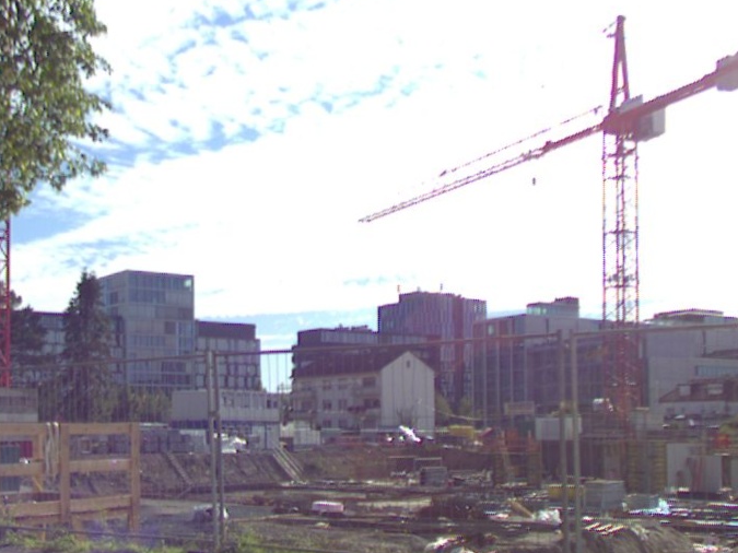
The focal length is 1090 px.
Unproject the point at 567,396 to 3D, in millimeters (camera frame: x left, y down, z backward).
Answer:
(-1456, 889, -8577)

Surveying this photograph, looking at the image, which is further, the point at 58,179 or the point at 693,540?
the point at 693,540

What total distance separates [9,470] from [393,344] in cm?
649

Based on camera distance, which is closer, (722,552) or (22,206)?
(22,206)

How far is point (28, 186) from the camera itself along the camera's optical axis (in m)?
10.8

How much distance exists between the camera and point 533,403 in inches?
343

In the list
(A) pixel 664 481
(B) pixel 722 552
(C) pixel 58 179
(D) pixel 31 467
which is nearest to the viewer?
(C) pixel 58 179

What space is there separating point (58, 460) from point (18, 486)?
705 mm

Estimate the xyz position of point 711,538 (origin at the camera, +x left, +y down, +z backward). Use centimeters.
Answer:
(-1434, 1100, -4924)

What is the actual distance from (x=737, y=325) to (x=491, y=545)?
25.8 metres

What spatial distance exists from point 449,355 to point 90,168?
136 inches

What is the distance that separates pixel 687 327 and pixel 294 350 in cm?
333

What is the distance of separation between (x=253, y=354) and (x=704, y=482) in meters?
63.0

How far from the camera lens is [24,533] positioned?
11.9 m

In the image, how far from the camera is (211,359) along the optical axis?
10.3m

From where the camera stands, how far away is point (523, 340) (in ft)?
28.4

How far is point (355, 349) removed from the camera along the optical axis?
9.48 metres

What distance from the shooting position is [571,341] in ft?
27.6

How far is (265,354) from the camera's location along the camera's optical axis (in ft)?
32.7

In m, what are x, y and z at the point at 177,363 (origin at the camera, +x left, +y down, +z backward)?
(1.89, 0.82, -10.63)

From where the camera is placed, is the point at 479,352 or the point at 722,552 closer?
the point at 479,352

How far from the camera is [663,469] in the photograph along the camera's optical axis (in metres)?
72.2

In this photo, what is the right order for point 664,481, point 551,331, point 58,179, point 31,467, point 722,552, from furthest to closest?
point 664,481
point 722,552
point 31,467
point 58,179
point 551,331
